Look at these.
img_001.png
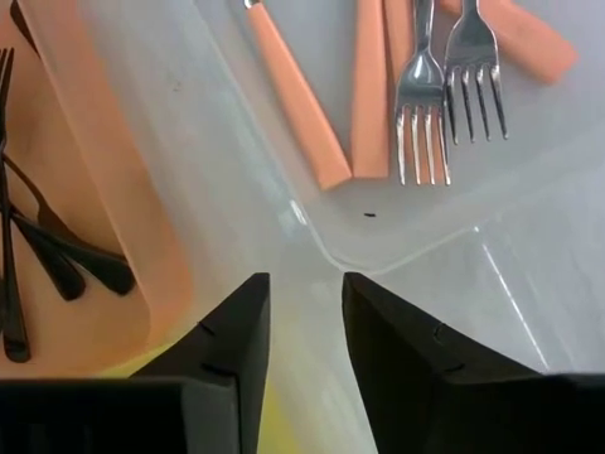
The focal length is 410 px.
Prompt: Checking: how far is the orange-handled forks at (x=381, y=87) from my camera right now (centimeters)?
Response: 21.8 cm

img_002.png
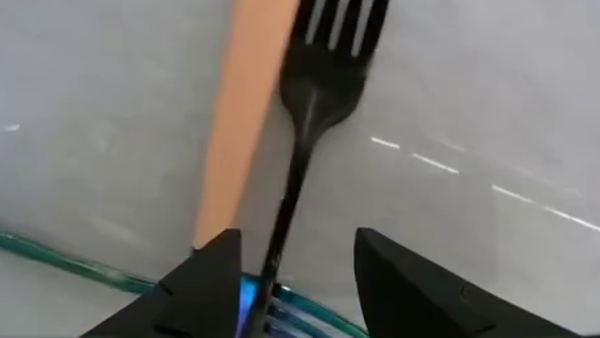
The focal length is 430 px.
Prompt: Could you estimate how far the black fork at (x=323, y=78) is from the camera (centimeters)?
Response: 13.3 cm

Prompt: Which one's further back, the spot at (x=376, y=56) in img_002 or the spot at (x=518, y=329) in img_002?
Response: the spot at (x=376, y=56) in img_002

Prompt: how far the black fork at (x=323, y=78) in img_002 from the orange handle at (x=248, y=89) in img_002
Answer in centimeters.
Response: 2.3 cm

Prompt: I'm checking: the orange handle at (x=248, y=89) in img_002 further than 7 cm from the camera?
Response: yes

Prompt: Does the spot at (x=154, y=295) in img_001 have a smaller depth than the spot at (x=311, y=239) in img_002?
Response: no

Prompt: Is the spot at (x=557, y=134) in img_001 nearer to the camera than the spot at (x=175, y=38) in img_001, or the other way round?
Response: the spot at (x=557, y=134) in img_001

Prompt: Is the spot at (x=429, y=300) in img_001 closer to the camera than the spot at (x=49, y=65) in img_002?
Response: no

